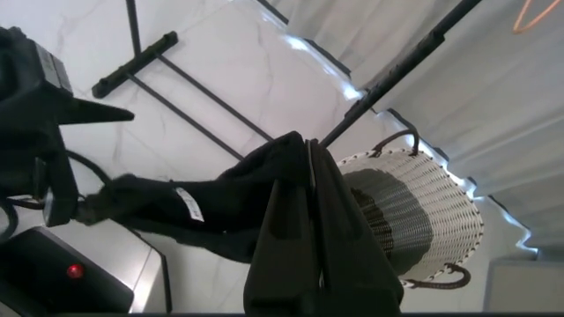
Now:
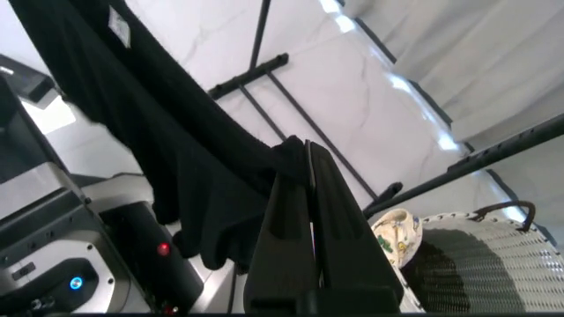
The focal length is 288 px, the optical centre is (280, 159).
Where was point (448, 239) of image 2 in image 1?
[361, 179]
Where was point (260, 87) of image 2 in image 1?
[153, 73]
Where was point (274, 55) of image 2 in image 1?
[160, 35]
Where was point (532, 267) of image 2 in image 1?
[427, 183]
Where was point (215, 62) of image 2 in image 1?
[93, 54]
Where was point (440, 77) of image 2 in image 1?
[331, 32]
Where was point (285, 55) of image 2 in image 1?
[173, 34]
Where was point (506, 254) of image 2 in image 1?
[407, 178]
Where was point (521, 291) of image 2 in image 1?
[423, 205]
